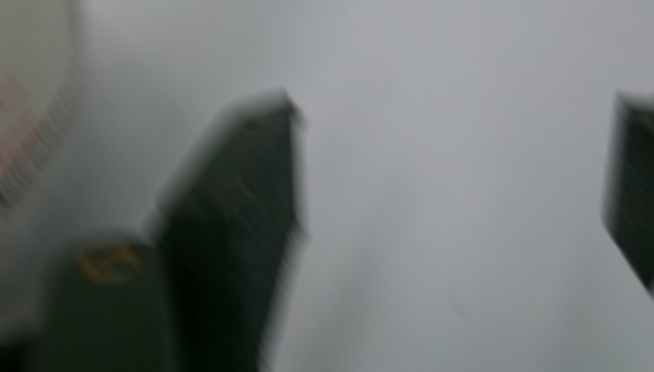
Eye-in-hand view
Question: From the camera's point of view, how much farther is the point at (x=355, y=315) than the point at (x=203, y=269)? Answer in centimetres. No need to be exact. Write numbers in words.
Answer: eight centimetres

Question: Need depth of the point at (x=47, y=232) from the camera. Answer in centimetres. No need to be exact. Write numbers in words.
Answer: sixteen centimetres

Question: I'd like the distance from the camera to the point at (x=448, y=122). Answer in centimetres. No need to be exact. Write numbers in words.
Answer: eighteen centimetres

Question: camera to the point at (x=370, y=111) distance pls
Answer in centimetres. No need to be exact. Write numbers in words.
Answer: eighteen centimetres

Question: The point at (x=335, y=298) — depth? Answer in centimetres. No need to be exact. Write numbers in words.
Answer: sixteen centimetres

